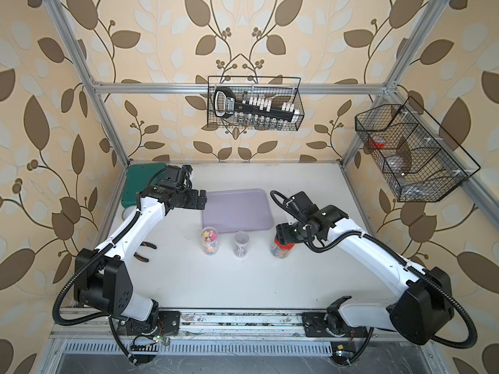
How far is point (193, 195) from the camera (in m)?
0.76
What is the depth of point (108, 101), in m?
1.00
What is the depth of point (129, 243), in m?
0.47
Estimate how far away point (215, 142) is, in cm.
116.4
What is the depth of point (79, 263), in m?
0.43
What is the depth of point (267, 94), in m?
0.94
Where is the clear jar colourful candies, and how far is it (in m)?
(209, 235), 0.866 m
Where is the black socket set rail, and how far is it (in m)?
(252, 112), 0.873 m
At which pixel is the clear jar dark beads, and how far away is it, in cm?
(241, 240), 86.5 cm
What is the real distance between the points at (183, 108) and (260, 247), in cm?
68.3
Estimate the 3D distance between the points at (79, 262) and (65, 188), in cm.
48.9
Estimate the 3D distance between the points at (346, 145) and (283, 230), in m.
0.72
